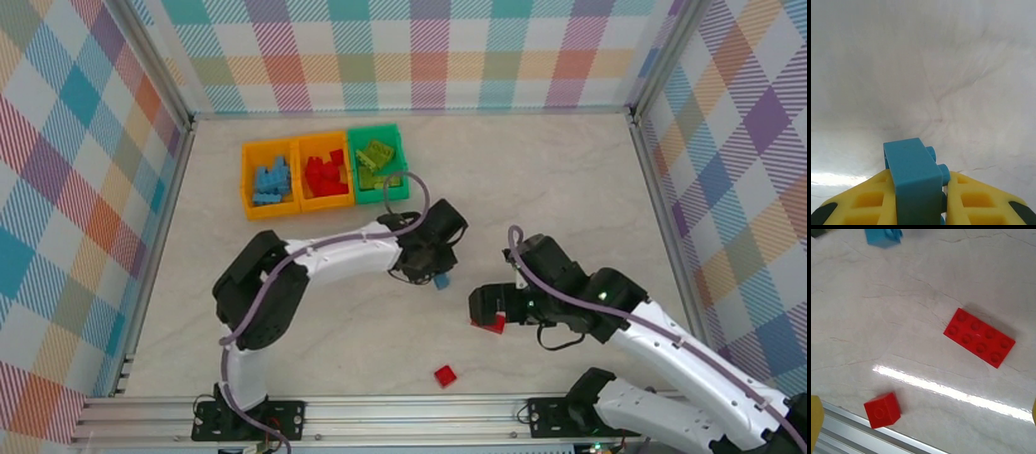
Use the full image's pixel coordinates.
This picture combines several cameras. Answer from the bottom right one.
the legos at pixel (979,337) long side:
0.06 m
the legos at pixel (979,337) span across:
0.03 m
